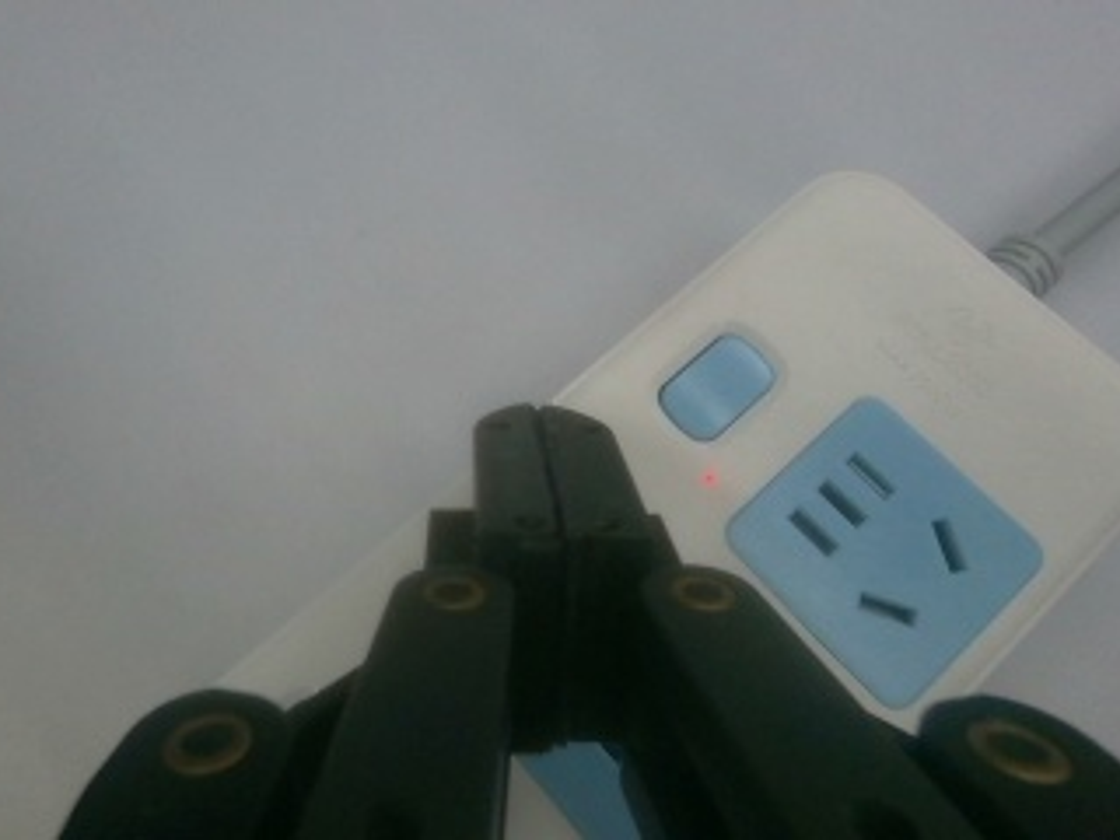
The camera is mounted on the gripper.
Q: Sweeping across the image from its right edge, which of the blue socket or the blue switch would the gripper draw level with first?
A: the blue socket
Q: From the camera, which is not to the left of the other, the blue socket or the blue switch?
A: the blue socket
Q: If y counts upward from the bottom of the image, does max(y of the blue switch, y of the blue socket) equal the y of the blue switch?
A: yes
